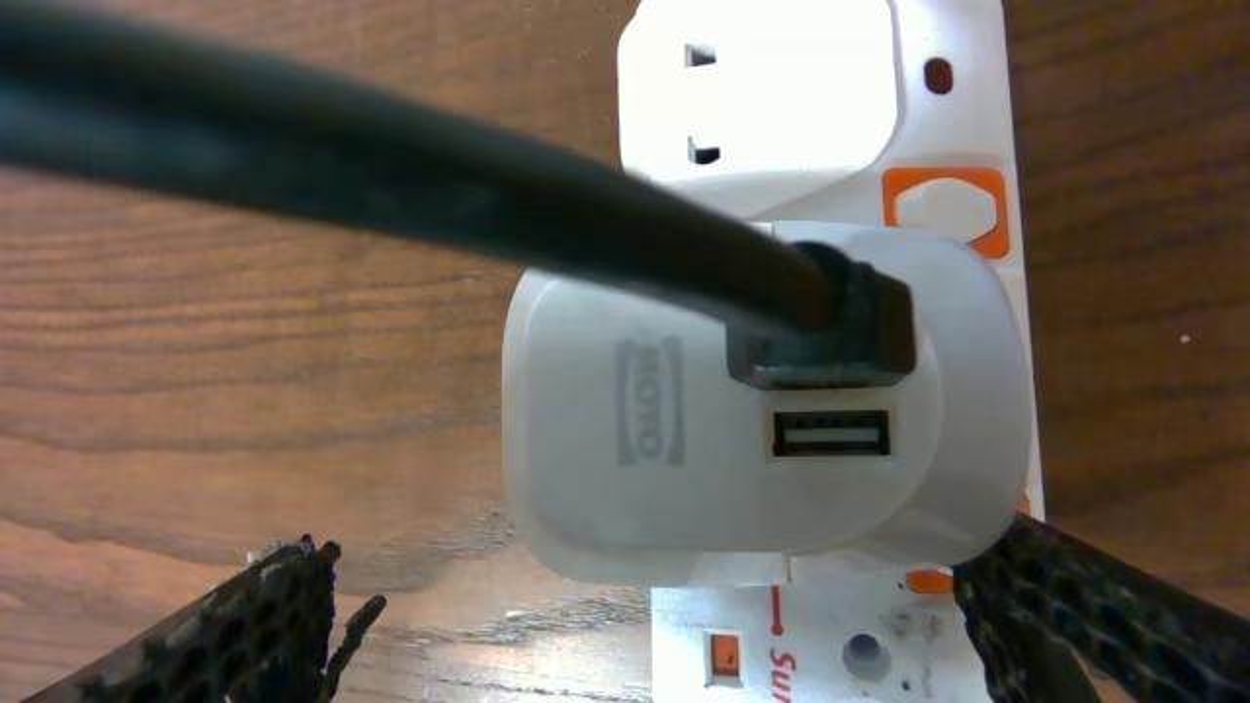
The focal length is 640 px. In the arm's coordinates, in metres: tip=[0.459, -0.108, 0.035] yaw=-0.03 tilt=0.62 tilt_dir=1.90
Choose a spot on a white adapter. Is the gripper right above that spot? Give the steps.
White adapter: at (696, 479)
Spot straight below the gripper: (617, 581)
Gap right in the image ≈ 0.015 m
Gap up in the image ≈ 0.016 m
Image right, in the arm's axes = (cos(yaw), sin(yaw)) = (cos(-0.03), sin(-0.03)) = (1.000, -0.030)
Image up, in the arm's axes = (-sin(yaw), cos(yaw)) = (0.030, 1.000)
Move = gap right × image right + gap up × image up = 0.015 × (1.000, -0.030) + 0.016 × (0.030, 1.000) = (0.015, 0.016) m
New position = tip + move = (0.459, -0.108) + (0.015, 0.016) = (0.474, -0.092) m
Length of the move = √(0.015² + 0.016²) = 0.022 m
Lined up (within 0.02 m)? 0.022 ≥ 0.02, so no
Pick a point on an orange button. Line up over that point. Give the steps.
Orange button: at (901, 178)
Spot straight below the gripper: (617, 581)
Gap right in the image ≈ 0.046 m
Gap up in the image ≈ 0.064 m
Image right, in the arm's axes = (cos(yaw), sin(yaw)) = (cos(-0.03), sin(-0.03)) = (1.000, -0.030)
Image up, in the arm's axes = (-sin(yaw), cos(yaw)) = (0.030, 1.000)
Move = gap right × image right + gap up × image up = 0.046 × (1.000, -0.030) + 0.064 × (0.030, 1.000) = (0.048, 0.063) m
New position = tip + move = (0.459, -0.108) + (0.048, 0.063) = (0.507, -0.045) m
Length of the move = √(0.048² + 0.063²) = 0.079 m
Lined up to begin with (within 0.02 m)? 0.079 ≥ 0.02, so no
